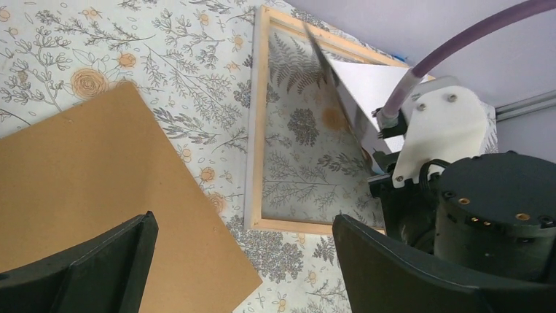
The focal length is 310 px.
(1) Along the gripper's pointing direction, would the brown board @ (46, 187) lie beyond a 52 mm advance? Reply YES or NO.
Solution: YES
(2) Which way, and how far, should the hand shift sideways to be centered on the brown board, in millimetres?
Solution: left 209 mm
